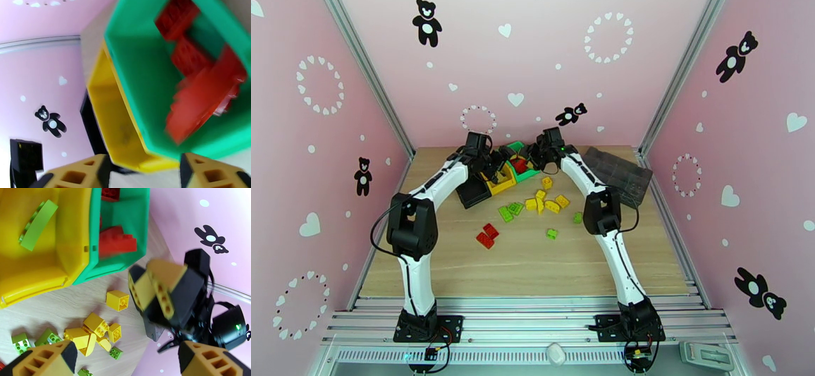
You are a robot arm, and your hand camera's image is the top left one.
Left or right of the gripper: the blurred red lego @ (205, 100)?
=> Right
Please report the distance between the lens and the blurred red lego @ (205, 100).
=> 11.0 centimeters
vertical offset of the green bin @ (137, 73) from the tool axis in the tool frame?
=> Up: 1.0 centimeters
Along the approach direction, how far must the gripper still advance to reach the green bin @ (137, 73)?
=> 10.0 centimeters
